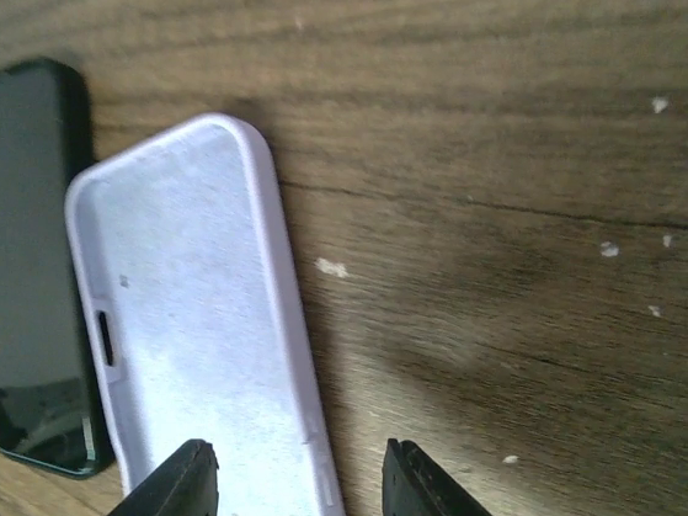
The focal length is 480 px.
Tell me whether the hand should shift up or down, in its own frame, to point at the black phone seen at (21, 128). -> up
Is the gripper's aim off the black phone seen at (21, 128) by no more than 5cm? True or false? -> False
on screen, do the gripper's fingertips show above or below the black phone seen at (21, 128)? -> Below
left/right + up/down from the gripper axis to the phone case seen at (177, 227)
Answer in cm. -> 3.8 left / 2.8 up
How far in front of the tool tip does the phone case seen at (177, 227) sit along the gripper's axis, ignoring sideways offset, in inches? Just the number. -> 2.8
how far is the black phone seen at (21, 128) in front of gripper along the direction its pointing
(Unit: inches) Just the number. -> 4.2
